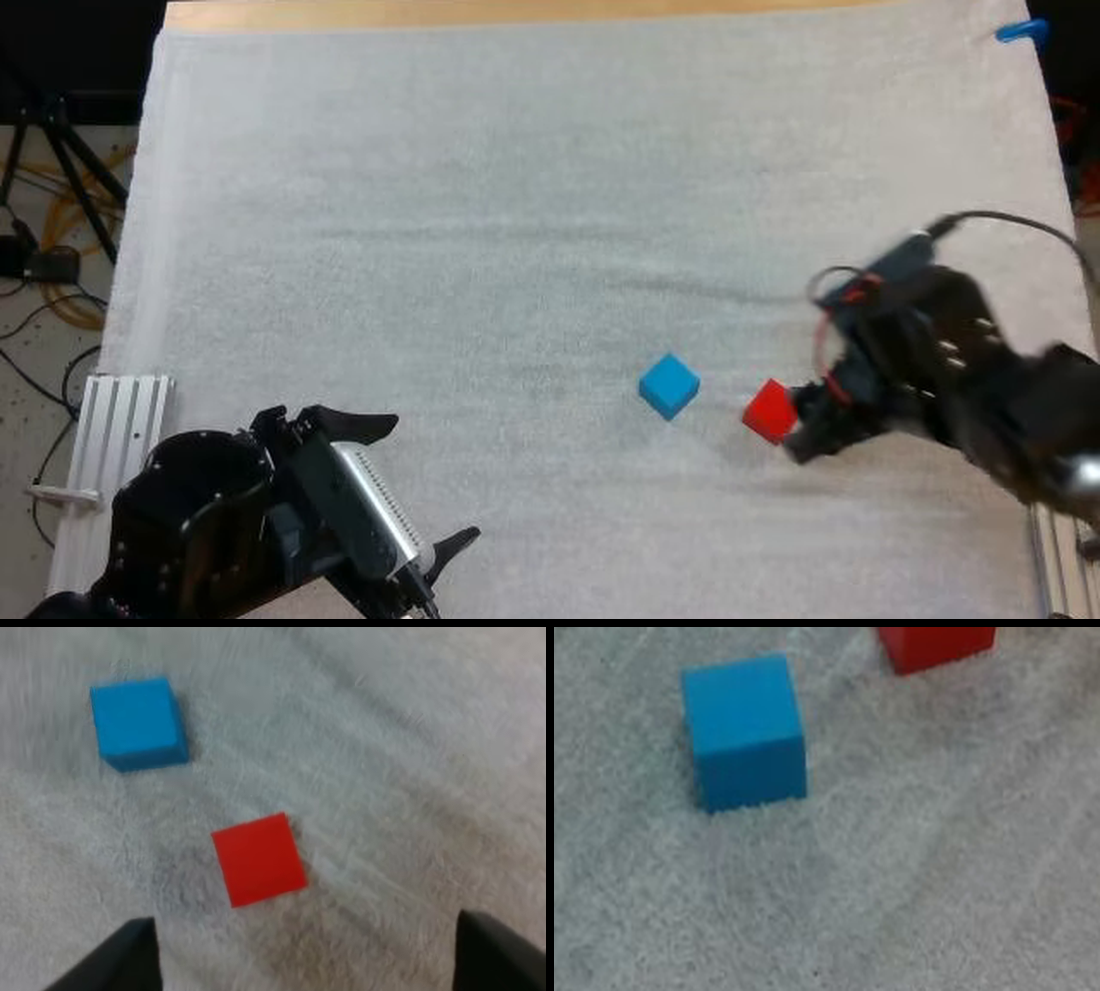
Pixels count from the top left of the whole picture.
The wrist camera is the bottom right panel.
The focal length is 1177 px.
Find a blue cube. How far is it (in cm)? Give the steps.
Pixel: (746, 732)
Endpoints: (733, 662), (756, 806)
Apparent span = √((756 - 733)² + (806 - 662)²) = 146 px
Real span ≈ 5.0 cm
Distance from the camera = focal length × real span / apparent span = 1177 × 5.0 / 146 = 40.3 cm
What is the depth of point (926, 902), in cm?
38.6
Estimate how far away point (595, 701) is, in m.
0.44
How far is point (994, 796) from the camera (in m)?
0.40
